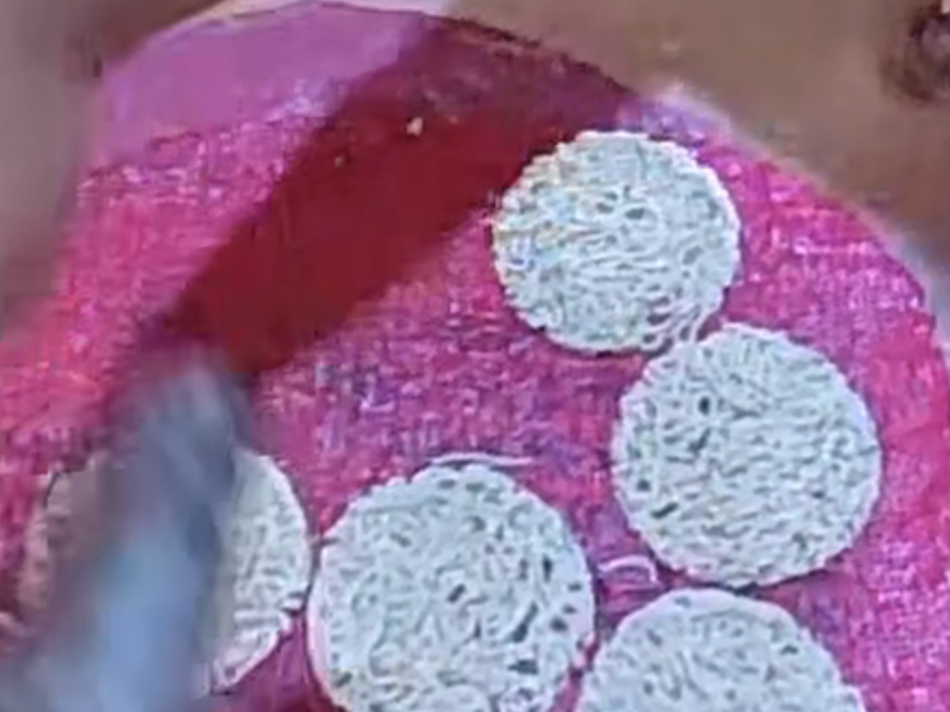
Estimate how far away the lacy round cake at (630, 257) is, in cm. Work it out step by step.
Opposite edges: (491, 242), (741, 242)
True size ≈ 8.3 cm
Size in pixels = 741 − 491 = 250 px
Focal length ≈ 1570 px
Depth = focal length × true size ÷ size in pixels = 1570 × 8.3 ÷ 250 = 52.1 cm
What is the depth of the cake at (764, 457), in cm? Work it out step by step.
Opposite edges: (611, 455), (882, 455)
True size ≈ 8.3 cm
Size in pixels = 882 − 611 = 271 px
Depth = focal length × true size ÷ size in pixels = 1570 × 8.3 ÷ 271 = 48.1 cm
